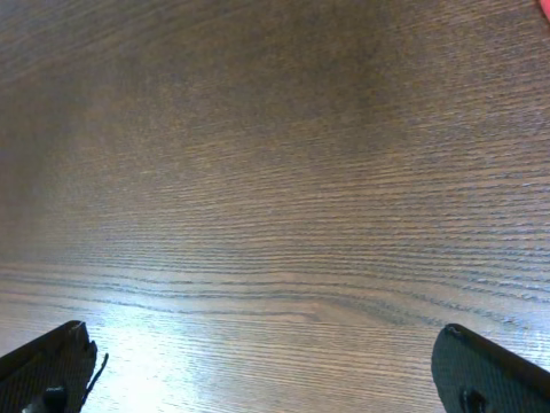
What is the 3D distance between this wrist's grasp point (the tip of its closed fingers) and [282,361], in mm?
136

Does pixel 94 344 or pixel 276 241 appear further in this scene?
pixel 94 344

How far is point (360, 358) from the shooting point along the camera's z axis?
0.656ft

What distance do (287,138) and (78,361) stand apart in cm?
14.2

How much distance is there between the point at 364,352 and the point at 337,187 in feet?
0.291

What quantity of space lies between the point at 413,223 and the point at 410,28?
8.9cm

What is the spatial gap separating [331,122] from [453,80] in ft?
0.184

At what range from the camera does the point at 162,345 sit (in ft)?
0.833

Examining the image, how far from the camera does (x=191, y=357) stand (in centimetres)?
24.5

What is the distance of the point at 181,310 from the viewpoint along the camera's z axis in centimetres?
24.2

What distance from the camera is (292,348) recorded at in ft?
0.705

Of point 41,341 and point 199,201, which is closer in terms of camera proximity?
point 41,341

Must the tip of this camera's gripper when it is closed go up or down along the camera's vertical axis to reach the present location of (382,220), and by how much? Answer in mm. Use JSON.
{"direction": "up", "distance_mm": 27}

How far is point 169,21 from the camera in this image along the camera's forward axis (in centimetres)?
21.4

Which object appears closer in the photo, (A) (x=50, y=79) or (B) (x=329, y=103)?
(B) (x=329, y=103)

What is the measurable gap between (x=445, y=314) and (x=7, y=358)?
0.174m

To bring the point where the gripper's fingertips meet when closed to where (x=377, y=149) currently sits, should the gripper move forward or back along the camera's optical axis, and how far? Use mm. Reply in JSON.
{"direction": "forward", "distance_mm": 86}

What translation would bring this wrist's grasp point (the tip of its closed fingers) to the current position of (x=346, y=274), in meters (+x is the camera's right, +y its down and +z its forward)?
(0.041, 0.001, 0.101)

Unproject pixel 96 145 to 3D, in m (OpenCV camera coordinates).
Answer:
(-0.122, -0.042, 0.250)

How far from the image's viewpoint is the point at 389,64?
173 mm

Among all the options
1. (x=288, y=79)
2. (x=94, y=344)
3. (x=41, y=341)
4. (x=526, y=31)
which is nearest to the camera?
(x=41, y=341)

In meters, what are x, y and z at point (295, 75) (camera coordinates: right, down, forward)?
(0.010, -0.067, 0.190)

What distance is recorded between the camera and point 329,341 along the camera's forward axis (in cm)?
20.5

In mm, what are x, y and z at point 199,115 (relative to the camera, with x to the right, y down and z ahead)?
(-44, -53, 215)

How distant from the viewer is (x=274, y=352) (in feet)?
0.722

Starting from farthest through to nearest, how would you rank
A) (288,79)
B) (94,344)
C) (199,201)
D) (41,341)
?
(94,344), (199,201), (288,79), (41,341)

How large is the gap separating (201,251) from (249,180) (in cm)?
5.7
